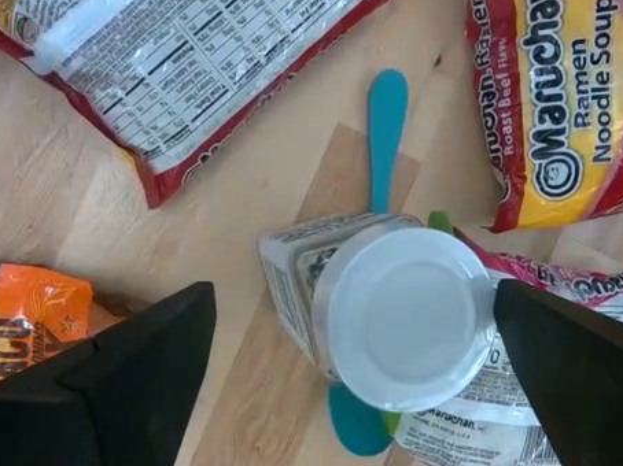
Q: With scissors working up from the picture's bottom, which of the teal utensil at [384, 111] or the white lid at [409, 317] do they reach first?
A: the white lid
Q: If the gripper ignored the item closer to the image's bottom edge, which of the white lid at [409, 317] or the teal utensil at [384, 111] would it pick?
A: the teal utensil
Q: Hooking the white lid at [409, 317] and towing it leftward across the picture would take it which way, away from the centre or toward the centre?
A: toward the centre
